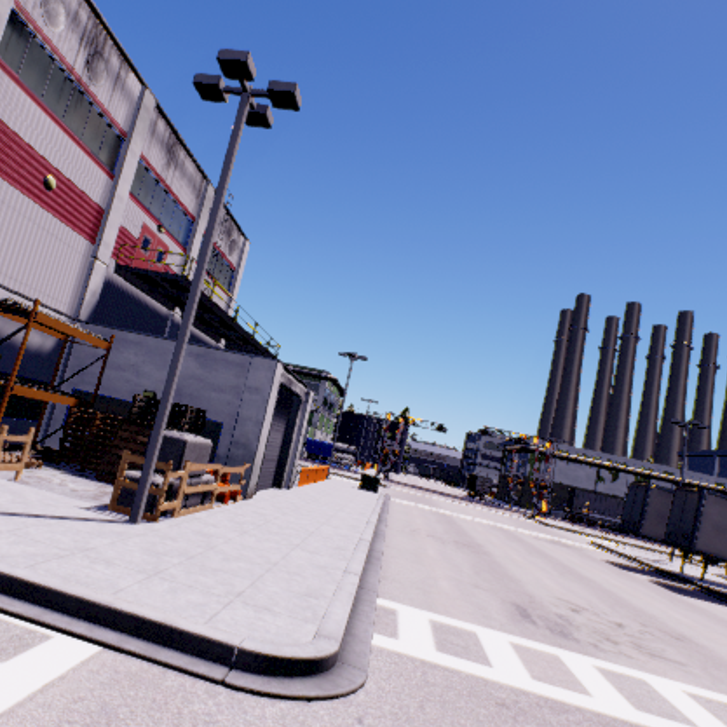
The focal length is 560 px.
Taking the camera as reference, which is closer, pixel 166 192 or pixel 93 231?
pixel 93 231

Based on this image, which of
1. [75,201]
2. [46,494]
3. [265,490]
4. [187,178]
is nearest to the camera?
[46,494]

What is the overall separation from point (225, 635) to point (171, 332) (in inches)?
955

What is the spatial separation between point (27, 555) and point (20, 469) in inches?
262

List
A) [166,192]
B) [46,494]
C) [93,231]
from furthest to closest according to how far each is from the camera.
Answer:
1. [166,192]
2. [93,231]
3. [46,494]

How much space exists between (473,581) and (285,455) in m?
12.2

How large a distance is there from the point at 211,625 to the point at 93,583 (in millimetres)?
1708

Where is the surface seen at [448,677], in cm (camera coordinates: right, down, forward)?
(108, 421, 777)

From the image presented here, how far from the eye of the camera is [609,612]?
1611 cm

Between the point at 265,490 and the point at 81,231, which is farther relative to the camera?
the point at 265,490

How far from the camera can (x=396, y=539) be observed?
20.3 metres

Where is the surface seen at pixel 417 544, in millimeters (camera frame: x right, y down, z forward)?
(1751, 6401, 20238)

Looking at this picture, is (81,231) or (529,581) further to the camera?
(81,231)

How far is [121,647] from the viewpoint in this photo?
18.9ft

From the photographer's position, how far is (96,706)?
464cm

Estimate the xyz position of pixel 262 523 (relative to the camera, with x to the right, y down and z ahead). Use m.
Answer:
(-2.79, 4.27, 14.72)

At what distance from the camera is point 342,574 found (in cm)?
1111

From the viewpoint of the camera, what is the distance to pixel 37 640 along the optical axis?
5.50m

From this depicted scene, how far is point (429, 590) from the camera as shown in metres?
13.1

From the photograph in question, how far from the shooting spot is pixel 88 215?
19.7 m

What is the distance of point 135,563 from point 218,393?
38.3 feet

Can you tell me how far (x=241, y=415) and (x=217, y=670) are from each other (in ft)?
44.7

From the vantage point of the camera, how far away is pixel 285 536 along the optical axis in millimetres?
13753
